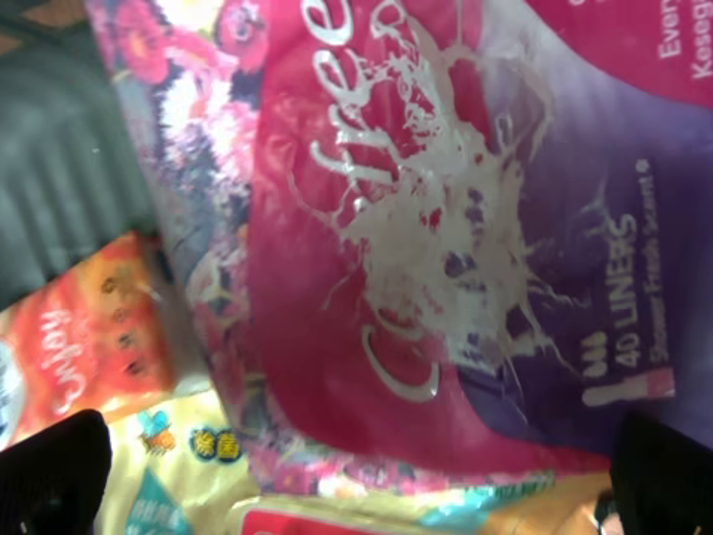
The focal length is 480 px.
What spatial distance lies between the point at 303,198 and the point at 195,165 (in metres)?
0.024

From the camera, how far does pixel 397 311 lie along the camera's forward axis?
0.097m

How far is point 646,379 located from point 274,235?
77mm

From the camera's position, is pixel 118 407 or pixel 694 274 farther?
pixel 118 407

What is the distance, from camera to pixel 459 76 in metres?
0.086

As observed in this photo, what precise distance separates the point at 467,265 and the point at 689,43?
51mm

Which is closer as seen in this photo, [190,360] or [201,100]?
[201,100]

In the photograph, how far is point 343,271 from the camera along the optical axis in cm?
9.8

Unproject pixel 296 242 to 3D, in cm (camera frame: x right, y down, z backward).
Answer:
(-1.2, -0.5, -9.8)

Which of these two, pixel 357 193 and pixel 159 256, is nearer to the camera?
pixel 357 193

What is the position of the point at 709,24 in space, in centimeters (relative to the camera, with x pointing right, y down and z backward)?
(5.7, -3.9, -7.8)

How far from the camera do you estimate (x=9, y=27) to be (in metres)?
0.133

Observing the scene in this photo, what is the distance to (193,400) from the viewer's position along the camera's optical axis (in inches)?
6.61

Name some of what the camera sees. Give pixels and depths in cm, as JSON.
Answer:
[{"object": "orange packet", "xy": [63, 349], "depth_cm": 15.2}, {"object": "yellow packet", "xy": [186, 476], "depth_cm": 16.5}]

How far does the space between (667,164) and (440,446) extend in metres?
0.069

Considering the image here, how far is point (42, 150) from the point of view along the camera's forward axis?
16.7 centimetres

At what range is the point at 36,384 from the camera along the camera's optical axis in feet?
0.502

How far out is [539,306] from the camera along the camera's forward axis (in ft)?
0.303
